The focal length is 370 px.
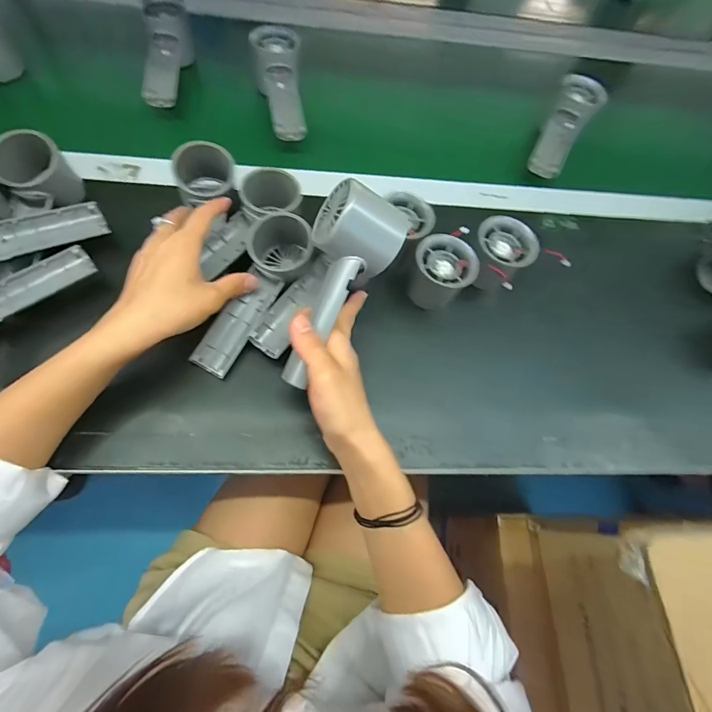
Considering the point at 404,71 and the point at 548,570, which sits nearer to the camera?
the point at 548,570

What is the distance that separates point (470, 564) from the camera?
64.0 cm

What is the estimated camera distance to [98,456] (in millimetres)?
291

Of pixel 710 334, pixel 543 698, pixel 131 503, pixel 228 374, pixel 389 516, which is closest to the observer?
pixel 389 516

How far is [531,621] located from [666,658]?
215 mm

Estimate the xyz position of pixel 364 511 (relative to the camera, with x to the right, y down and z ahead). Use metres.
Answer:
(0.005, 0.117, 0.280)

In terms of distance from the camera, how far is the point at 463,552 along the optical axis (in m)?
0.65

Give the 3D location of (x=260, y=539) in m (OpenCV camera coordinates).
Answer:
(-0.117, 0.222, 0.439)

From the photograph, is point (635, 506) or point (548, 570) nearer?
point (635, 506)

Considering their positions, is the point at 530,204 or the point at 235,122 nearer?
the point at 530,204

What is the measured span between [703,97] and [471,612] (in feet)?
2.63

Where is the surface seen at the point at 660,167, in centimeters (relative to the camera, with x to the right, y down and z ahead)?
(51.6, -32.2, 67.8)

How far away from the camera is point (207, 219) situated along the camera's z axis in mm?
309

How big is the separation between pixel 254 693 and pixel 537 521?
1.735ft

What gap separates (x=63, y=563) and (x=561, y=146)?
952mm

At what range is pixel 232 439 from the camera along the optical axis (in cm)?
31.4

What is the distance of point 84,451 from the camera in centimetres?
29.1

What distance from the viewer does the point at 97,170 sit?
39.0 cm

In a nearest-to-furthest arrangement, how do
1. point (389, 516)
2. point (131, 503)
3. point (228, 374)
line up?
point (389, 516)
point (228, 374)
point (131, 503)

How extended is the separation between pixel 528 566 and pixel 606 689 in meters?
0.17

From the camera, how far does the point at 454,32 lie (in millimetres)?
673

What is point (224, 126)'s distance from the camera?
1.933ft

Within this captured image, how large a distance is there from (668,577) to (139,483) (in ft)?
2.54
